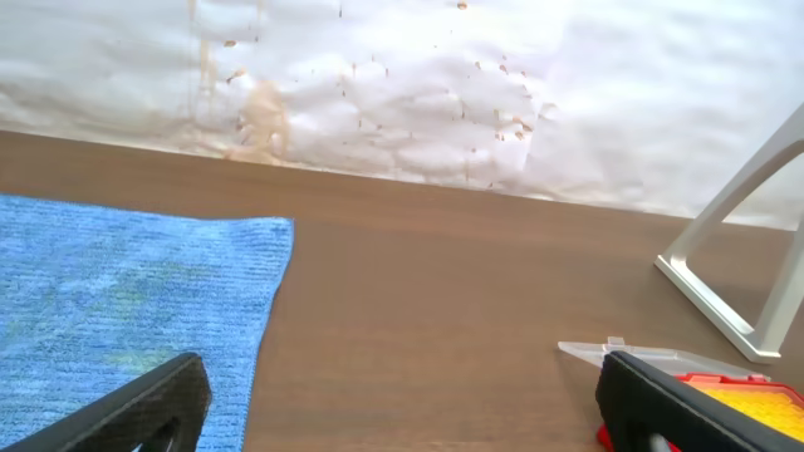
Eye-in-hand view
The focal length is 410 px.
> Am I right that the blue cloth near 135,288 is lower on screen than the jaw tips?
No.
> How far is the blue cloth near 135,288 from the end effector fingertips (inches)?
12.8 in.
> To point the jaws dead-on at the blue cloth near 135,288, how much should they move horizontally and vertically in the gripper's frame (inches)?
9.1 in left, 4.8 in down.
